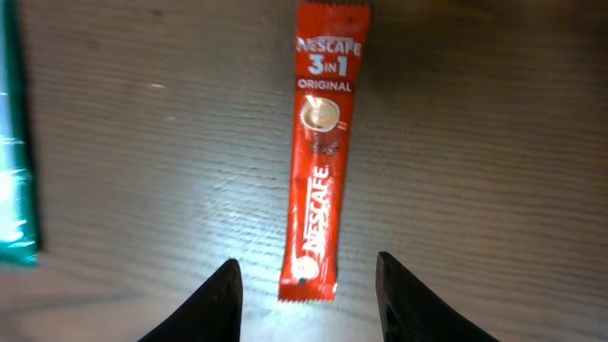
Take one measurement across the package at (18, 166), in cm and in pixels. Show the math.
Physical span ≈ 12.5 cm
Edges: (18, 42), (18, 263)
Span in the image = 263 − 42 = 221 px
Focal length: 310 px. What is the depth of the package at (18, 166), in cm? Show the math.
Distance = focal length × physical span / span in the image = 310 × 12.5 / 221 = 17.5 cm
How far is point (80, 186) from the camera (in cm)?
17.6
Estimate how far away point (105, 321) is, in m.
0.20
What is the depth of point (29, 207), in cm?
17.5
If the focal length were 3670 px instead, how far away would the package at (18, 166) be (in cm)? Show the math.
Distance = focal length × physical span / span in the image = 3670 × 12.5 / 221 = 207.6 cm
